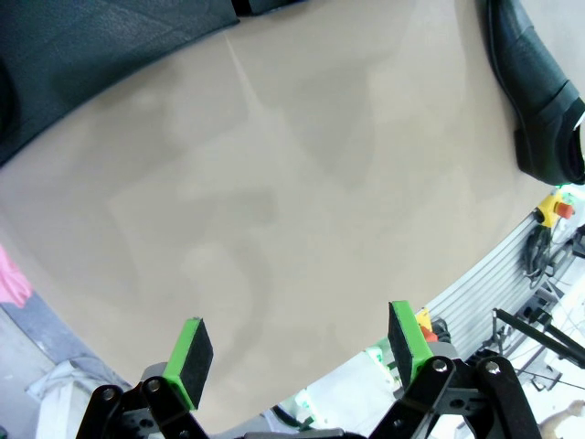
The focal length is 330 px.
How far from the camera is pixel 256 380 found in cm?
34.0

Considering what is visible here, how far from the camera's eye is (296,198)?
278mm

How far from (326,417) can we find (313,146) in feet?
1.424

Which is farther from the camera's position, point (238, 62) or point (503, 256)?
point (503, 256)

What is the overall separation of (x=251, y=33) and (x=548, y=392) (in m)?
1.462

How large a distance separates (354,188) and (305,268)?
0.282 feet

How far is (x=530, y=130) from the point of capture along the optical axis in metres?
0.321

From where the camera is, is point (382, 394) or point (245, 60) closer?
point (245, 60)

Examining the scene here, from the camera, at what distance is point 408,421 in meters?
0.071

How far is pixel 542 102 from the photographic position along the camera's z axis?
279 mm

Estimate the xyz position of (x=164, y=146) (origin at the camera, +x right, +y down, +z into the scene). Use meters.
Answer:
(-0.094, -0.057, 0.223)

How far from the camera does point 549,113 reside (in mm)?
278

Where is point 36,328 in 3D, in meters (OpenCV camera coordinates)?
(-1.105, 0.443, 1.064)

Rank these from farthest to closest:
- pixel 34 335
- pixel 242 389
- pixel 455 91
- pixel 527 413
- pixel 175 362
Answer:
pixel 34 335 → pixel 242 389 → pixel 455 91 → pixel 175 362 → pixel 527 413

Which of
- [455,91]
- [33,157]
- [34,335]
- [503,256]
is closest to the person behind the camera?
[33,157]

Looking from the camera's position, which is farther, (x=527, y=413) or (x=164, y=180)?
(x=164, y=180)

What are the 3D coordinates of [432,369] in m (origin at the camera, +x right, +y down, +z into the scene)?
(0.042, 0.044, 0.088)

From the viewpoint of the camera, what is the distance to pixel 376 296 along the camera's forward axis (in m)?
0.358

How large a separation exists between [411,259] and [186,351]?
0.994 feet

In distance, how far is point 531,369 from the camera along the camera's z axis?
0.906m

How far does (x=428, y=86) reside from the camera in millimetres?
286

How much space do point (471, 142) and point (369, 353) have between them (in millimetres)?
409

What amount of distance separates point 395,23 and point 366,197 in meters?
0.166
